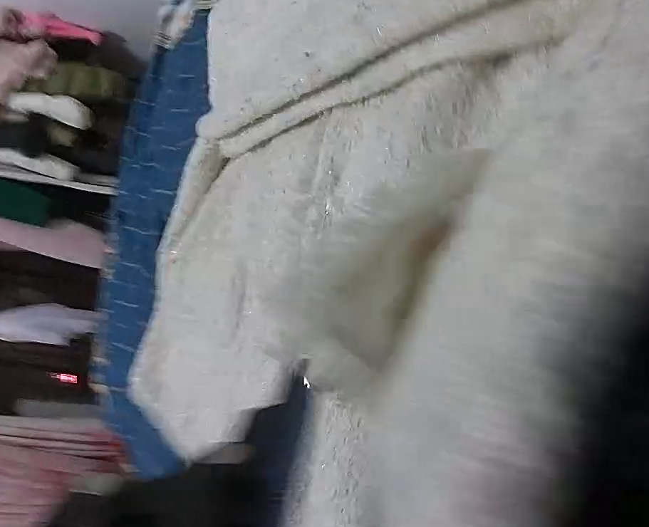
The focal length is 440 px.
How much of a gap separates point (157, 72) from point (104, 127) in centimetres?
128.3

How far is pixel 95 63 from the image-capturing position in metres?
1.827

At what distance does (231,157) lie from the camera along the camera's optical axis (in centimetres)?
31.6

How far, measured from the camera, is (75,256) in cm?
162.1

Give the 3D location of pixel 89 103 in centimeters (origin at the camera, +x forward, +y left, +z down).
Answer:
(158.6, 101.6, -66.4)

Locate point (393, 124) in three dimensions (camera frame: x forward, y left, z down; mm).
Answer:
(175, -28, -58)

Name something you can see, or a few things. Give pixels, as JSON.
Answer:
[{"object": "cream sweater", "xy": [464, 171]}]

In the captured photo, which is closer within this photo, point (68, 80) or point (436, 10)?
point (436, 10)

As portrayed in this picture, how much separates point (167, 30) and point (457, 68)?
2.801 feet

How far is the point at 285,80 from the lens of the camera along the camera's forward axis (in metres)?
0.261

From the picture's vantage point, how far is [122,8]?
4.805 ft

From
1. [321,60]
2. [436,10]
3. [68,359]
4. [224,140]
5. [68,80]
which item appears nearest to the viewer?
[436,10]

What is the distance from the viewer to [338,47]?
22.1cm

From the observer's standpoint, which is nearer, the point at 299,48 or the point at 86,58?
the point at 299,48

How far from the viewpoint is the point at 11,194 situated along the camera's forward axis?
1.410 m

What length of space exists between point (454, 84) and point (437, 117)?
0.049 feet

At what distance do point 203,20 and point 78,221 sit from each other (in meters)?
1.442

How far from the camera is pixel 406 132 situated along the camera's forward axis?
16.9 cm
